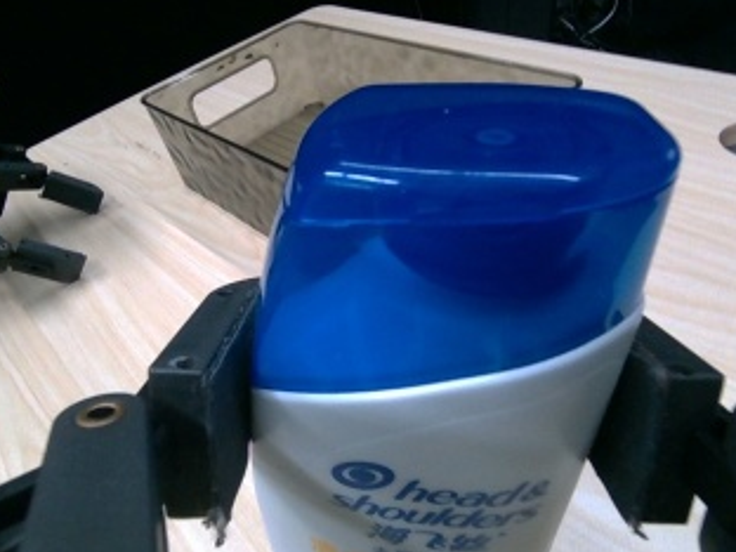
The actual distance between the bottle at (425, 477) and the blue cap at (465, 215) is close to 3.9 cm.
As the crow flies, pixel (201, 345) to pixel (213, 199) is 33.5 cm.
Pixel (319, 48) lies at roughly 43.6 cm from the camera.
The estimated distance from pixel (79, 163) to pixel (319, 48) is 25.3 cm.
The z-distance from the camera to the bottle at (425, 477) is 7.3 cm.
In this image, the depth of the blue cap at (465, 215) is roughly 5.6 cm.
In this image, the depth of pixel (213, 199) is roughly 38.8 cm.
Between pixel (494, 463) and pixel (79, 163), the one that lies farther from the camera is pixel (79, 163).
